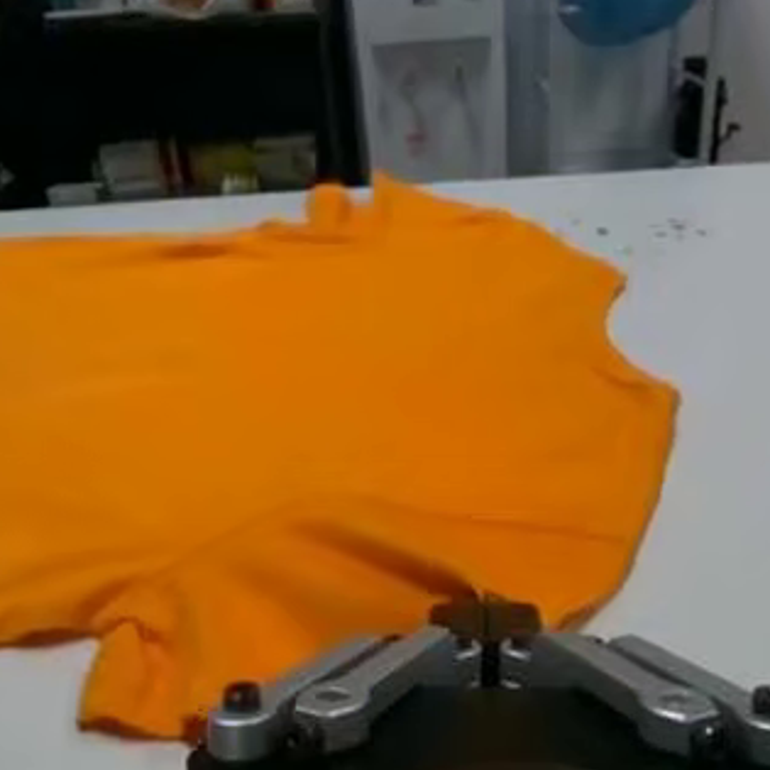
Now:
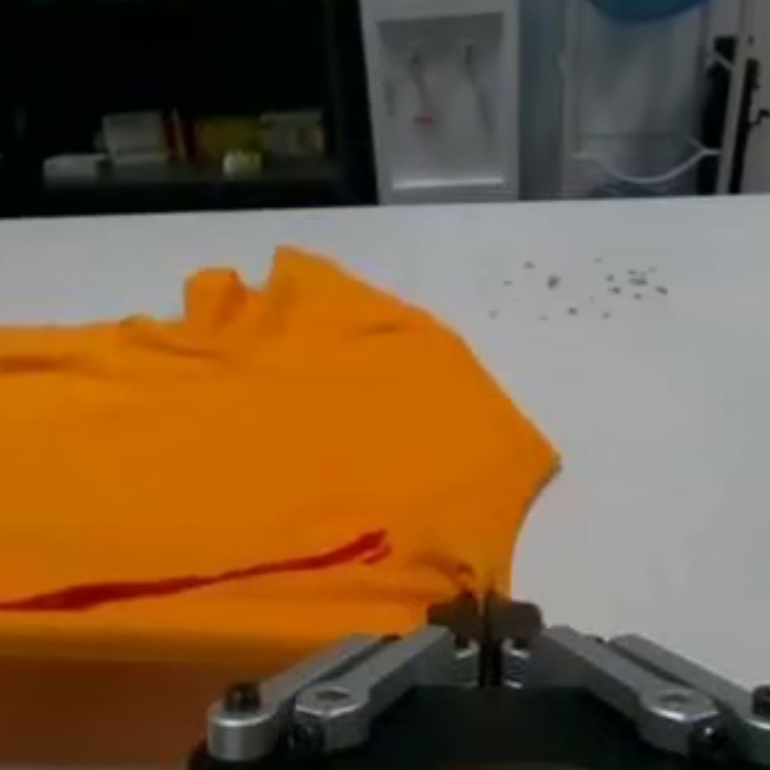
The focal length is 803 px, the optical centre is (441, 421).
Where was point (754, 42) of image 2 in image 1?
[721, 61]
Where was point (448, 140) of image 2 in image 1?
[439, 157]
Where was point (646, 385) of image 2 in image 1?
[707, 299]
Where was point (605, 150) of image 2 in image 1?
[586, 164]
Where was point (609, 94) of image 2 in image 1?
[587, 113]
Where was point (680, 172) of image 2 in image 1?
hidden
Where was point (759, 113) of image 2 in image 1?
[728, 127]
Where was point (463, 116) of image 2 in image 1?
[454, 133]
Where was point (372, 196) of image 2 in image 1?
hidden
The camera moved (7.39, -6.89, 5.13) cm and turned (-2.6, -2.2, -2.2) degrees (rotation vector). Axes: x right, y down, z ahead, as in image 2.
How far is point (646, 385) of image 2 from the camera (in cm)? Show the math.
In image 1: (707, 299)
Lens distortion: small
Without the rotation = (707, 299) rotated by (2.6, 2.2, 2.2) degrees = (749, 271)
Disparity in y = 271 - 385 = -114 px
Pixels from centre = 271 - 421 = -150 px
Depth = (focal length * move down - pixels from centre * move ahead) / disparity = (803 * (-6.89) - (-150) * 5.13) / (-114) = (-5532.67 - (-769.5)) / (-114) = -4763.17 / (-114) = 41.8 cm
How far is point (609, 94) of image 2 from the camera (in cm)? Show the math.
In image 1: (587, 113)
Lens distortion: small
Without the rotation = (587, 113) rotated by (2.6, 2.2, 2.2) degrees = (635, 74)
Disparity in x = 635 - 609 = 26 px
Pixels from centre = 635 - 441 = 194 px
Depth = (focal length * move right - pixels from centre * move ahead) / disparity = (803 * 7.39 - 194 * 5.13) / 26 = (5934.17 - 995.22) / 26 = 4938.95 / 26 = 190.0 cm
